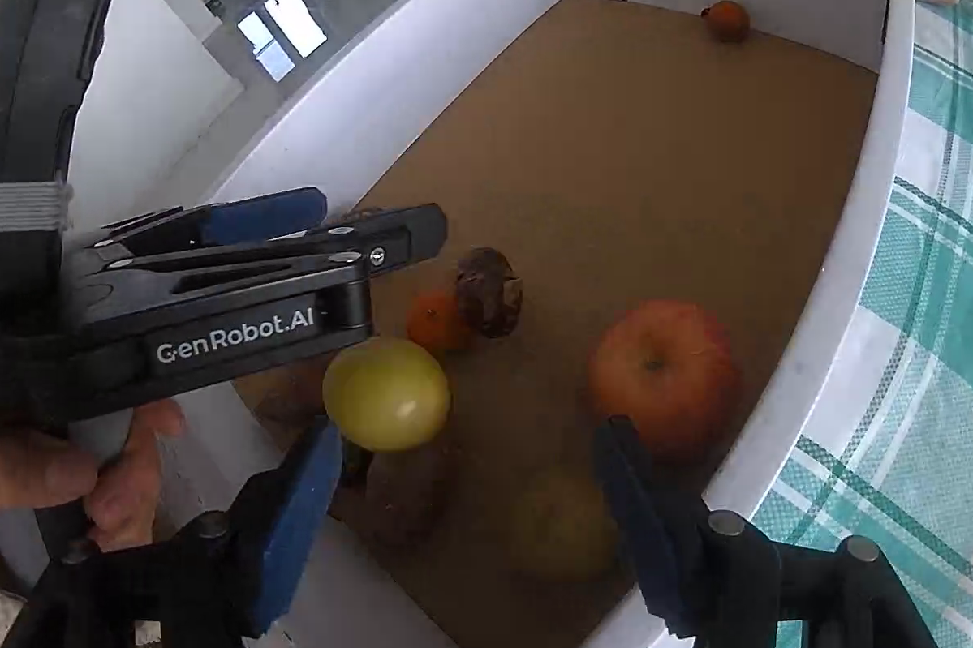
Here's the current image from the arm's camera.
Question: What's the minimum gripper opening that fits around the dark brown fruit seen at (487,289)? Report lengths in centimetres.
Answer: I'd estimate 3 cm.

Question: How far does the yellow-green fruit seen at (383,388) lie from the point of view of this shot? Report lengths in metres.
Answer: That's 0.21 m.

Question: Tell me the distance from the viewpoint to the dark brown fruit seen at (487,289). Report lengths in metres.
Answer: I'd say 0.22 m.

